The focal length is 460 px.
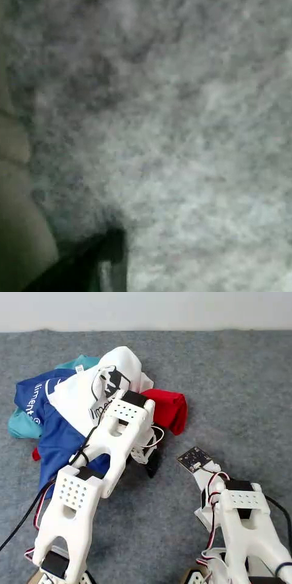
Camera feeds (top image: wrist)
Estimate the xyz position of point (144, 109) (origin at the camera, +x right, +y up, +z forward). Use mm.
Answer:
(0, 9, 114)

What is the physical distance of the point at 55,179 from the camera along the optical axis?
0.125 metres

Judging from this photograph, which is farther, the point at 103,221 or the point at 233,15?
the point at 103,221

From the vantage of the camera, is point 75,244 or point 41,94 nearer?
point 41,94

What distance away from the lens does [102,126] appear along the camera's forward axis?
0.117 metres

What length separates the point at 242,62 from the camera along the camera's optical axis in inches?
4.22

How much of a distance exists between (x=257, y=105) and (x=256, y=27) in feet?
0.062

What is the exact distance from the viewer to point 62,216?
0.428ft

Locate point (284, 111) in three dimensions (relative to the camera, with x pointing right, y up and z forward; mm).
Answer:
(33, 8, 113)

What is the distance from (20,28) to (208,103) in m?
0.046

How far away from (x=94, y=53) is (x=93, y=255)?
4.9 cm

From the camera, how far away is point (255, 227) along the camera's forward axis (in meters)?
0.124

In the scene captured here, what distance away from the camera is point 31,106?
11.5cm

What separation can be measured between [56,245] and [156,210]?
3.3cm

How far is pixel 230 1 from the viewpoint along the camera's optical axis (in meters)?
0.101

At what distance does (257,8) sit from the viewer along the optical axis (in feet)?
0.331

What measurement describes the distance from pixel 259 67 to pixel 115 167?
0.044 m

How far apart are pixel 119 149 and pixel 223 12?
0.042 metres

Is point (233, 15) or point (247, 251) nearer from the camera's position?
point (233, 15)

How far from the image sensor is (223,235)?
0.126 m

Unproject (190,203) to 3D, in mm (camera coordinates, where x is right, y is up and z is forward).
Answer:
(12, -16, 125)
